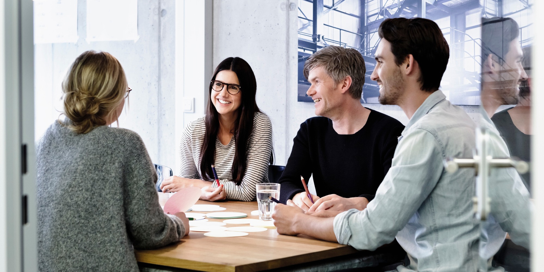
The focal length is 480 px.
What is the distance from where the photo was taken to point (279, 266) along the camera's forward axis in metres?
1.18

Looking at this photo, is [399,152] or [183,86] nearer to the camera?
[399,152]

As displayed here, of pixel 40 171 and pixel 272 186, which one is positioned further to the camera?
pixel 272 186

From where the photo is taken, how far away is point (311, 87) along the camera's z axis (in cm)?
224

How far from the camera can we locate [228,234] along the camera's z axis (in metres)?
1.43

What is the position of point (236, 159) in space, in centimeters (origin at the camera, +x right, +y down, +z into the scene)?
(-17, 11, 233)

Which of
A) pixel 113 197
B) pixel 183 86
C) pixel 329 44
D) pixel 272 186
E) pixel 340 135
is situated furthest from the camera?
pixel 183 86

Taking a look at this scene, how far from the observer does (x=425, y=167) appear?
1.22 metres

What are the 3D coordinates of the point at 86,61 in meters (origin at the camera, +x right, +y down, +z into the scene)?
(-0.49, -0.20, 1.27)

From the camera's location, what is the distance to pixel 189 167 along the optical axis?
2.51 m

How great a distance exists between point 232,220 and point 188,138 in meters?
0.89

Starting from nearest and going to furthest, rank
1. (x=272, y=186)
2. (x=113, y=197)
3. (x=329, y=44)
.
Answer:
(x=113, y=197) < (x=272, y=186) < (x=329, y=44)

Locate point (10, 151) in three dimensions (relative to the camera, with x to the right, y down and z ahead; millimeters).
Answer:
(-502, 30, 917)

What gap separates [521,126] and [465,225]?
521mm

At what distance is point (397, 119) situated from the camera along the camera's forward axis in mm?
3273

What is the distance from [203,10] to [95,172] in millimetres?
3101

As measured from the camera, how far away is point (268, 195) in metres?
1.69

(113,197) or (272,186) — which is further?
(272,186)

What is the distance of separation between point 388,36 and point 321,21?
2136mm

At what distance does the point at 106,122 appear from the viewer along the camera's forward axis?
4.28ft

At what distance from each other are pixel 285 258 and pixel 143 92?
11.9 feet

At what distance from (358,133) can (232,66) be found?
0.83 meters

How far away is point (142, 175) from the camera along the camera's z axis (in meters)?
1.22
